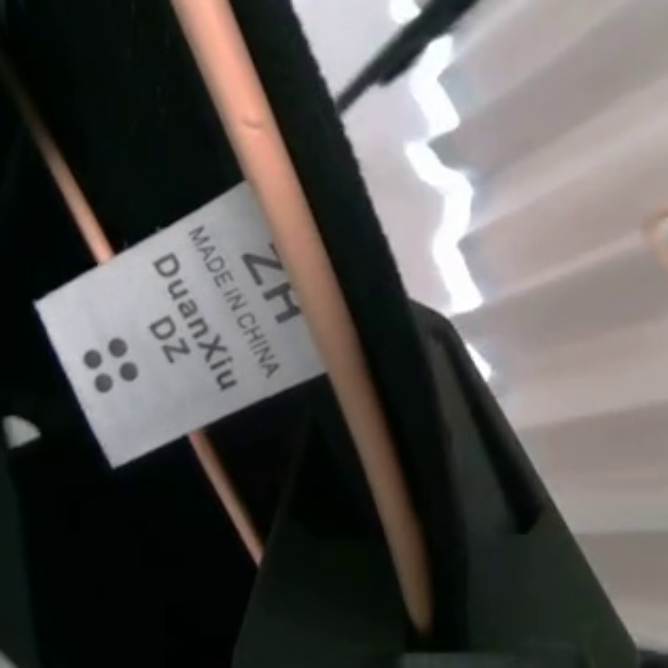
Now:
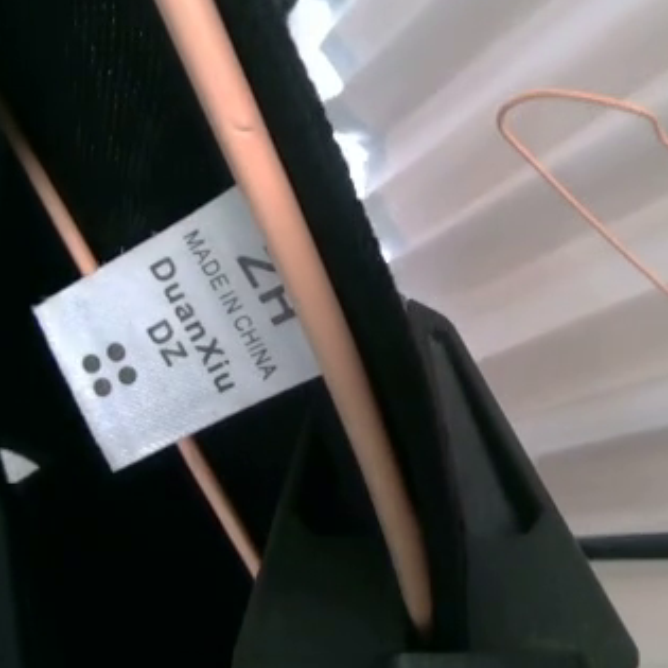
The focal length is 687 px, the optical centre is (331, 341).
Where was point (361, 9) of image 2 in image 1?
[485, 47]
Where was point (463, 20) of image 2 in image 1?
[588, 74]
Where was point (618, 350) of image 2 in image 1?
out of view
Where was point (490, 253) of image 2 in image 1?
[583, 314]
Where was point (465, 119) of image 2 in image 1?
[576, 174]
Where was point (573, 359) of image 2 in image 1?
[657, 437]
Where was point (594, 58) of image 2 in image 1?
out of view
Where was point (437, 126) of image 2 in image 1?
[546, 176]
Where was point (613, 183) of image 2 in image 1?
out of view
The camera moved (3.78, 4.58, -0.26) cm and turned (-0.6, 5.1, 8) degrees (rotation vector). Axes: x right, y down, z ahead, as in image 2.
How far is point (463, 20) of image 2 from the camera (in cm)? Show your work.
Same point in image 1: (588, 74)
Lens distortion: small
Corrected for the turn = (588, 74) rotated by (0.6, -5.1, -8) degrees = (483, 45)
Shift in y = 45 - 20 = 25 px
Pixels from centre = 45 - 341 = -296 px
Depth = (focal length * move down - pixels from centre * move ahead) / shift = (687 * 4.58 - (-296) * (-0.26)) / 25 = (3146.46 - 76.96) / 25 = 3069.5 / 25 = 122.8 cm
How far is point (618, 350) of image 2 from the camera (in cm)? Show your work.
Same point in image 1: out of view, so can't triangulate
Depth by eye ≈ 106.3 cm
